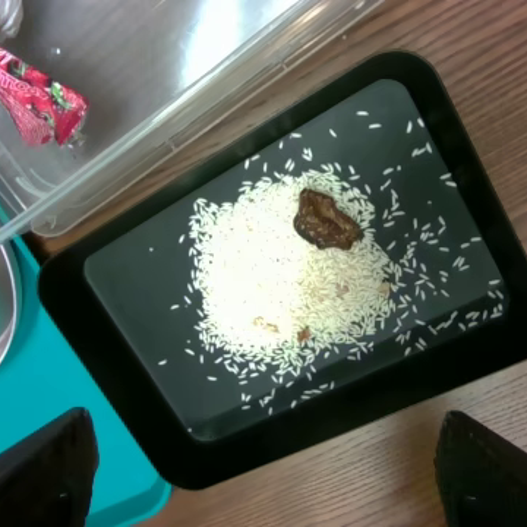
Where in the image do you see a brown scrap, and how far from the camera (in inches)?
(328, 217), 11.1 inches
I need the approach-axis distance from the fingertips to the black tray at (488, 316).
That'd be 7.4 inches.
